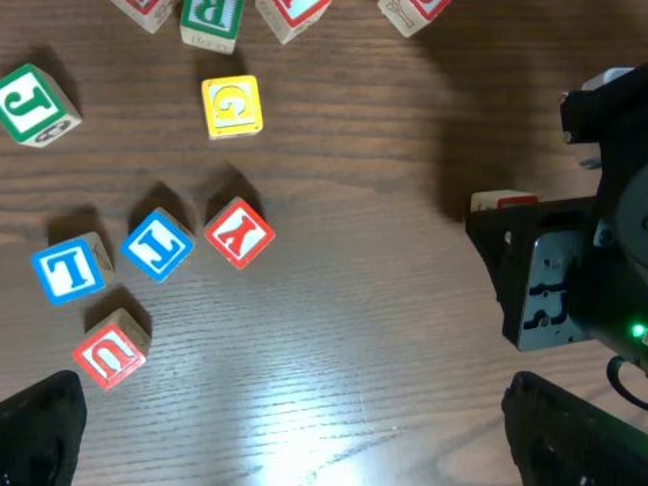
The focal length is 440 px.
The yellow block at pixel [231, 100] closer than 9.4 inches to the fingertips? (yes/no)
Yes.
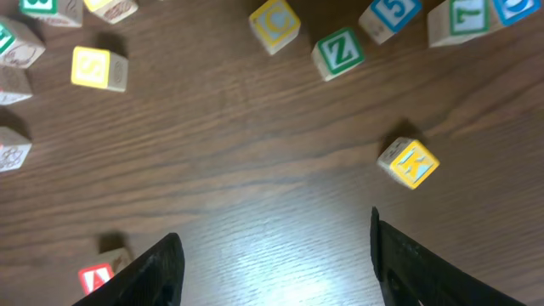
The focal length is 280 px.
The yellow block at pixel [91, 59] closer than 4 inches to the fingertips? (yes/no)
No.
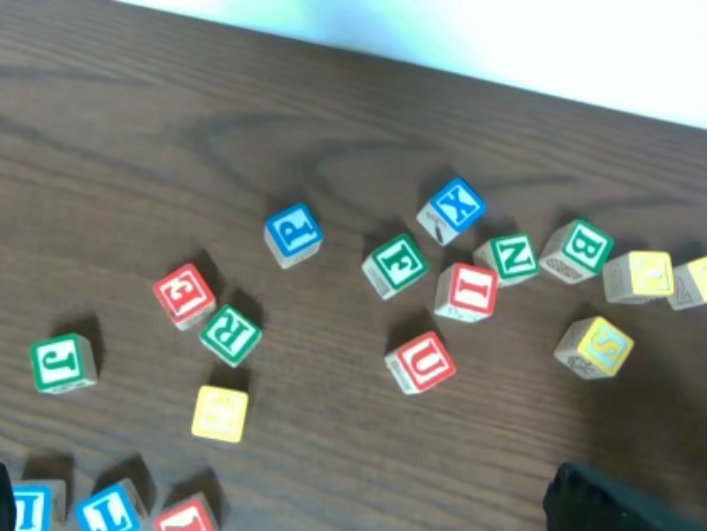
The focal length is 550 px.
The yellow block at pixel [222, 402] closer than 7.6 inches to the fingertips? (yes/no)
No.
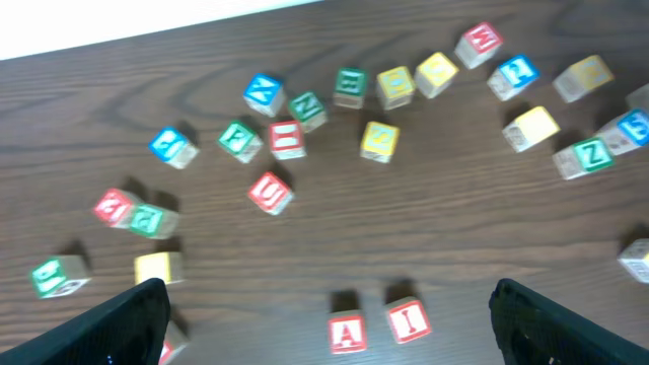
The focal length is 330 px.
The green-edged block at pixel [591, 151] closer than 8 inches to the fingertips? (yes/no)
No.
